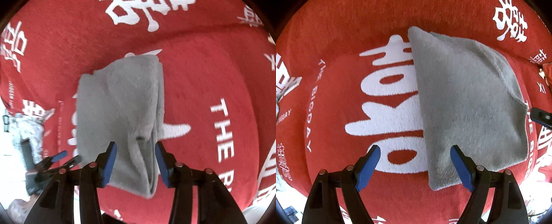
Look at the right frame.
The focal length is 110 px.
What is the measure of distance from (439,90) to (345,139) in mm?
190

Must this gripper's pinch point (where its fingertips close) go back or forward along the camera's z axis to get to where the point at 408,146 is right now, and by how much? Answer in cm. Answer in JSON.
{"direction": "forward", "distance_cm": 3.9}

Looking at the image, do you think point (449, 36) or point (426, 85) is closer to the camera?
point (426, 85)

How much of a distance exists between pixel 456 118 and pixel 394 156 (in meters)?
0.115

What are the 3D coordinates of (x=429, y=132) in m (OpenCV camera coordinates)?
(0.018, 0.018, 0.128)

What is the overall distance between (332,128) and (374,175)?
0.138m

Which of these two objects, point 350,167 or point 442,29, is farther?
point 442,29

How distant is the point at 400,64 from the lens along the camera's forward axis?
0.208 metres

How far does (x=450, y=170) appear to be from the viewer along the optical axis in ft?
0.379

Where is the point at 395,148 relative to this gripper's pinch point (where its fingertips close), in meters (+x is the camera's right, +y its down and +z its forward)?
(-0.031, 0.016, 0.039)

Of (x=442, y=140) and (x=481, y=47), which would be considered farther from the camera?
(x=481, y=47)

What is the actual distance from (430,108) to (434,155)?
58mm

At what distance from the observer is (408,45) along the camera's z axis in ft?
0.744

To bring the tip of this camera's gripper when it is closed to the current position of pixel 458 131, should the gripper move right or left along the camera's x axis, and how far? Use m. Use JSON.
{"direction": "right", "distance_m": 0.055}

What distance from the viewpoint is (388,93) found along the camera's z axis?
191mm

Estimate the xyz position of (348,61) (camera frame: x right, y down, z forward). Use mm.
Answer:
(-183, -155, 225)

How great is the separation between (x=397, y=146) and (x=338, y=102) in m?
0.168

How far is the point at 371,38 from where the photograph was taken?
20.4cm

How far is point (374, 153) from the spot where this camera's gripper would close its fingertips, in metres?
0.051

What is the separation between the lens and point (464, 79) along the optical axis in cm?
14.2

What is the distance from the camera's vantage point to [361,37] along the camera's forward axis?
189mm

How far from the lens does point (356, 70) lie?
213 millimetres

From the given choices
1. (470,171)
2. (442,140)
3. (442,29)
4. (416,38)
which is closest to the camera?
(470,171)

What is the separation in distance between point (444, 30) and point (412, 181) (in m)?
0.350

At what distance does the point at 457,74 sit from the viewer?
143mm

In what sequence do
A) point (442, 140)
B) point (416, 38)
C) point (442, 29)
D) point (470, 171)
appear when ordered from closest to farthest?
point (470, 171), point (442, 140), point (416, 38), point (442, 29)

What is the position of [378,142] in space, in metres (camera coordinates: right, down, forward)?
(-0.062, 0.042, 0.172)
